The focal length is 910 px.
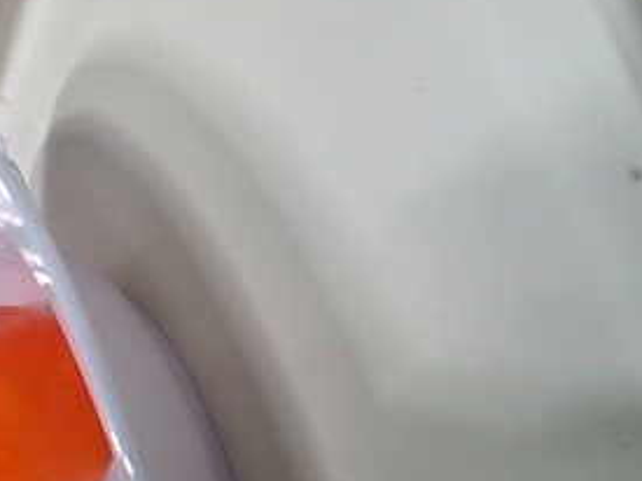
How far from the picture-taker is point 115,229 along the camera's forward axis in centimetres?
22.9

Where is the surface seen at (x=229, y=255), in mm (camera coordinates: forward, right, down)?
(174, -18, 3)

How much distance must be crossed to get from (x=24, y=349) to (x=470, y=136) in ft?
0.485

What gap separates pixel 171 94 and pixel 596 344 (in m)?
0.104

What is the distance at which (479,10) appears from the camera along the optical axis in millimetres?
103

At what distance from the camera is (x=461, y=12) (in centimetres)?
10.6

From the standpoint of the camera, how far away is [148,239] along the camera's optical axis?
0.691ft

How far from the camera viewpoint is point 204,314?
19.2 centimetres

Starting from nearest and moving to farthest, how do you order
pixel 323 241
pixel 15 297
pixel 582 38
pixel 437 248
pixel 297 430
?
pixel 582 38
pixel 437 248
pixel 323 241
pixel 297 430
pixel 15 297

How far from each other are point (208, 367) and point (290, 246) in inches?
2.19

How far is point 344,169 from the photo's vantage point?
0.134 metres

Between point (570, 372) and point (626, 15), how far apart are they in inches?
1.56

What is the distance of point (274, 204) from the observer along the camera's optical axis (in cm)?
15.5

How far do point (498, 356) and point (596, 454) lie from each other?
0.016 metres

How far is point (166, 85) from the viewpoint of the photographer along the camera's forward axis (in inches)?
7.07

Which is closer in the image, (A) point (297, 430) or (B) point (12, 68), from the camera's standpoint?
(A) point (297, 430)

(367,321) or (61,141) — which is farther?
(61,141)

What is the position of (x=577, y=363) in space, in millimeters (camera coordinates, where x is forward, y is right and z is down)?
(105, 28, 13)

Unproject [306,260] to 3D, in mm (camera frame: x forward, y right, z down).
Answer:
(150, -3, 3)

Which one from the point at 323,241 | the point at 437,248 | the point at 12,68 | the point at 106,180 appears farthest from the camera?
the point at 12,68

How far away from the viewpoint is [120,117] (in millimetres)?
206

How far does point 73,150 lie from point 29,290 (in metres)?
0.041
